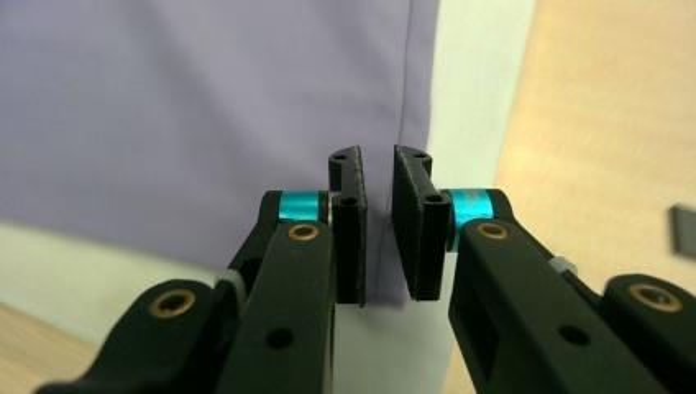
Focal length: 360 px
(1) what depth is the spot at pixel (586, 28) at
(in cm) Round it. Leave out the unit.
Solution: 18
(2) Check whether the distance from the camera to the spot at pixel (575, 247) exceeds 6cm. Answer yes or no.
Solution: yes
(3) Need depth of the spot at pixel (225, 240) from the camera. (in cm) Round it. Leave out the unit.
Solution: 13
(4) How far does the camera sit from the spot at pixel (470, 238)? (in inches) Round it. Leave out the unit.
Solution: 3
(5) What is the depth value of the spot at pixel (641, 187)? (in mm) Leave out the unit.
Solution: 142
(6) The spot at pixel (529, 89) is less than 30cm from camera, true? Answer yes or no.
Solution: yes
